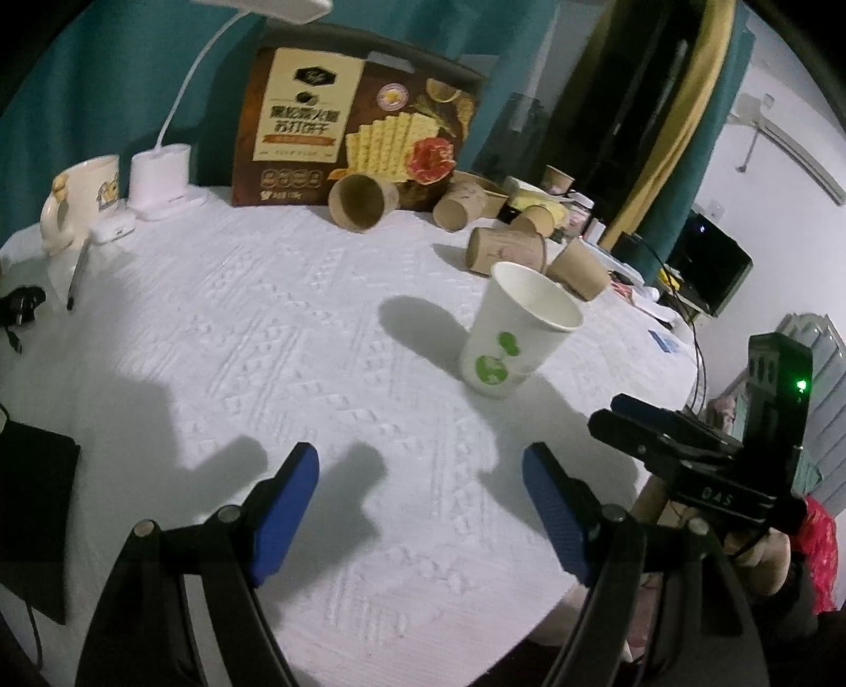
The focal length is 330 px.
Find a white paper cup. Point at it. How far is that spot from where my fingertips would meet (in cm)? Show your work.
Where the fingertips would meet: pixel (418, 446), depth ≈ 13.1 cm
White paper cup: pixel (527, 316), depth ≈ 18.2 cm
Forward = object depth - fingertip depth = 18.2 - 13.1 = 5.1 cm
Right of the fingertips ≈ 6.4 cm
Down from the fingertips ≈ -6.1 cm
Total distance = √(forward² + right² + down²) = √(5.1² + 6.4² + (-6.1)²) = 10.2 cm
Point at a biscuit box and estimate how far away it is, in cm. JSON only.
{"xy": [324, 115], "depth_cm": 29.9}
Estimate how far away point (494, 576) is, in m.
0.144
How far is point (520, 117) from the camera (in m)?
1.092
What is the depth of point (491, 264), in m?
0.356
